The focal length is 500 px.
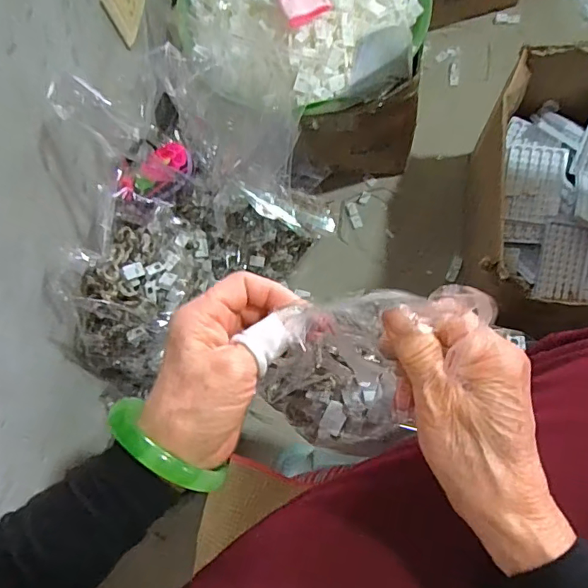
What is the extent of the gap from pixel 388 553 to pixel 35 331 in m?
0.544

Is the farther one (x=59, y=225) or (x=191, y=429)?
(x=59, y=225)

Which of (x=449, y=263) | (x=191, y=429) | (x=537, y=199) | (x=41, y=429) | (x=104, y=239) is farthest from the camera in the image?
(x=449, y=263)

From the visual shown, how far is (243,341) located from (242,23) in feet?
2.174

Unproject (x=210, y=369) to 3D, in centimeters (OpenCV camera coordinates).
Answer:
(-4.3, 4.0, 26.1)

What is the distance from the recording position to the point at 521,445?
21.7 cm

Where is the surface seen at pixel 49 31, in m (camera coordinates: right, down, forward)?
(-0.271, -0.291, 0.578)

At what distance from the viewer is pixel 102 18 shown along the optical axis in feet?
2.188

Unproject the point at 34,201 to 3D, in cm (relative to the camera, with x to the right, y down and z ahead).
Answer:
(-30.6, -10.8, 60.4)

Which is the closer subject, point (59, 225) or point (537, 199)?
point (59, 225)

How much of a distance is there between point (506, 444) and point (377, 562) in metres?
0.112

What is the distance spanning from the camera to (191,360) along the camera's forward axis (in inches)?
10.39

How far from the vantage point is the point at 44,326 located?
658 mm

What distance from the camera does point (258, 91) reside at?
73.4 centimetres

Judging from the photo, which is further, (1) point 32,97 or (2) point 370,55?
(2) point 370,55

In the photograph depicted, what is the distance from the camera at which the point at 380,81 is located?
0.705 m

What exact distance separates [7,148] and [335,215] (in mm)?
626

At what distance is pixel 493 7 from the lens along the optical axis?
1.112 metres

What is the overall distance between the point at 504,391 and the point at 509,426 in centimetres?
1.6

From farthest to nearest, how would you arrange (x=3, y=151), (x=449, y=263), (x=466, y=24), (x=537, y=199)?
(x=466, y=24)
(x=449, y=263)
(x=537, y=199)
(x=3, y=151)

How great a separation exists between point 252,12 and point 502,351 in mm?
719

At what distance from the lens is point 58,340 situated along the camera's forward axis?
686mm

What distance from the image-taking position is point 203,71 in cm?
74.9
